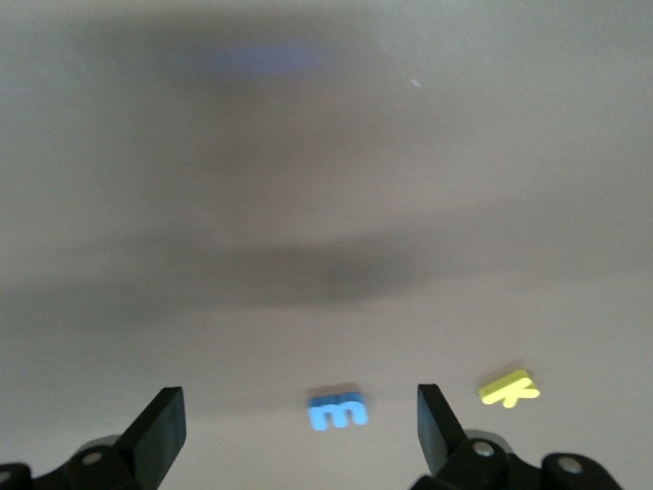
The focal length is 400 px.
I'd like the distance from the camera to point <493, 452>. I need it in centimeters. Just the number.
10.1

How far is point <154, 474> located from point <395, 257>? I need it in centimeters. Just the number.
14.6

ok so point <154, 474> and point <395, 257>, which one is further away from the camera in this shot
point <395, 257>

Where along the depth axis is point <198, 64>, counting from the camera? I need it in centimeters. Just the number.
16.7

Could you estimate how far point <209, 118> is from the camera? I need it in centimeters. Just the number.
17.8

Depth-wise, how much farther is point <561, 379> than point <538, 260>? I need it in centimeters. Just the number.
4.1

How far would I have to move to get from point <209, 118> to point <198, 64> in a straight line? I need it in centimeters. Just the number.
2.2

